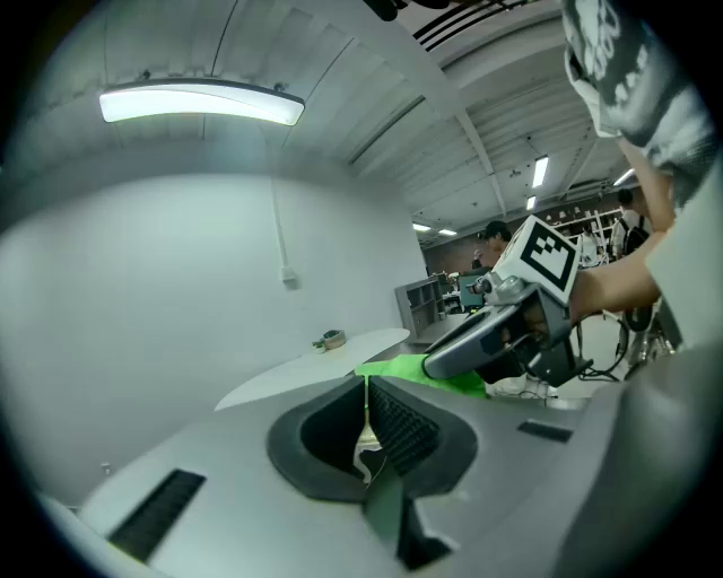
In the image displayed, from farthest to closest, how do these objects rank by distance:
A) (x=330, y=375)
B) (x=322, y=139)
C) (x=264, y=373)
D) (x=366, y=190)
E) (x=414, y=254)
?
(x=414, y=254), (x=366, y=190), (x=322, y=139), (x=264, y=373), (x=330, y=375)

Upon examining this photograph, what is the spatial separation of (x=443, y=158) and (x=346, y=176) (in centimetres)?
157.7

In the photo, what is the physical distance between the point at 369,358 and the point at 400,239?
1.761 m

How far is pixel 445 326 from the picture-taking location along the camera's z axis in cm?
190.6

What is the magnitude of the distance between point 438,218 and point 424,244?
115.5cm

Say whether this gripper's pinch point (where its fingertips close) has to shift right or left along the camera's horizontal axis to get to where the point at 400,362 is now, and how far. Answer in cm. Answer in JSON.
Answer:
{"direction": "right", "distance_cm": 3.1}

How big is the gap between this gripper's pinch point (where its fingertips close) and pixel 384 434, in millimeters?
43

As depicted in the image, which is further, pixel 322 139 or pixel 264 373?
pixel 322 139

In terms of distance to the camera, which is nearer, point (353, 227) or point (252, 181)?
point (252, 181)

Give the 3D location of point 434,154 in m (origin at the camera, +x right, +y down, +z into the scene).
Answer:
(1.010, -1.921, 1.945)

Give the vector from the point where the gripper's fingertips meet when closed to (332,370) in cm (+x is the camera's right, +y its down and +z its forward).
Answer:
(-15.8, 35.1, 66.8)

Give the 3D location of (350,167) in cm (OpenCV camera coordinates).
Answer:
(-15.8, -151.7, 186.2)

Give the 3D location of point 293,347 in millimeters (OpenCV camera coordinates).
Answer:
(-485, 406, 1093)

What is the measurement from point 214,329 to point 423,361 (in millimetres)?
1149

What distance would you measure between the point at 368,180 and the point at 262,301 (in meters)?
1.981

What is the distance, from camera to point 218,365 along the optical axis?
769mm

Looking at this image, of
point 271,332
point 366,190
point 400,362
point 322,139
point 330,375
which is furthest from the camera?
point 366,190

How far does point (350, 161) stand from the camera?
1.823m

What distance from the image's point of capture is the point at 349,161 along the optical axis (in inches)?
71.61

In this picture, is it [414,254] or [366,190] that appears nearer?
[366,190]

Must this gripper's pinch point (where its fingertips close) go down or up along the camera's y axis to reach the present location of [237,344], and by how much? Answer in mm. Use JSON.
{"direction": "down", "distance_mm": 290}

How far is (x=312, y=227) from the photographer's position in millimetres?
1369

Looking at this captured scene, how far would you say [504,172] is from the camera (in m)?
2.271

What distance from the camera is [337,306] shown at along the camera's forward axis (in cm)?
139.0

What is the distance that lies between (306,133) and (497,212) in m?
6.134

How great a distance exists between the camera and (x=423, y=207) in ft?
11.927

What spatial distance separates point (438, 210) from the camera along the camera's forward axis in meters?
4.057
